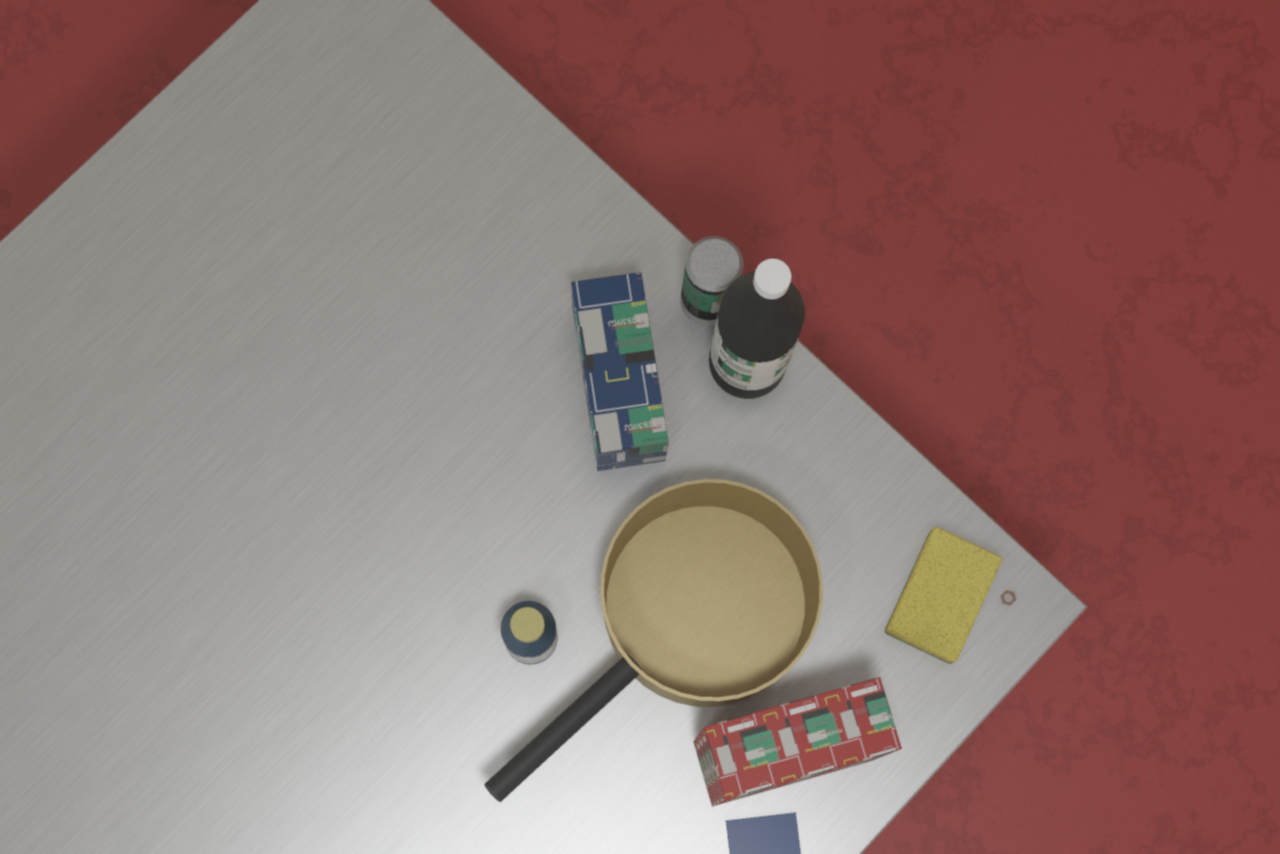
Query: Distance from the pot at (694, 607) to the can at (708, 277)? Use a full sentence.
Result: In the real scene, the can at (708, 277) and the pot at (694, 607) are separated by 0.32 m, point to point.
Query: What's the camera depth reading for the can at (708, 277)? Use a full sentence.
Result: The photo places the can at (708, 277) at a depth of 1.95 m.
Query: How far apart are the box at (619, 371) and the bottle at (756, 331) in real space, point to point? Use a full sentence.
Result: The straight-line distance between the box at (619, 371) and the bottle at (756, 331) is 0.17 m.
